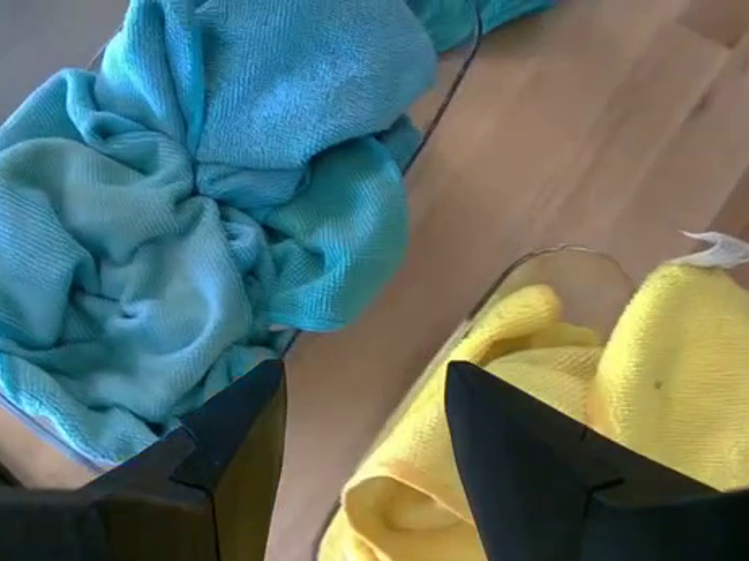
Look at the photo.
Measure how far the light-blue towel at (167,221) is from the gripper's fingertips.
The light-blue towel at (167,221) is 5.9 inches away.
In the gripper's own frame, what's the up/down move from the current aim to the yellow towel at (701,388)?
Should be 1.5 inches down.
For alignment with the yellow towel at (701,388), what lateral step should the arm take?
4.9 inches to the right, roughly.
What's the along-axis gap between the gripper tips and the yellow towel at (701,388)?
2.6 inches or so.
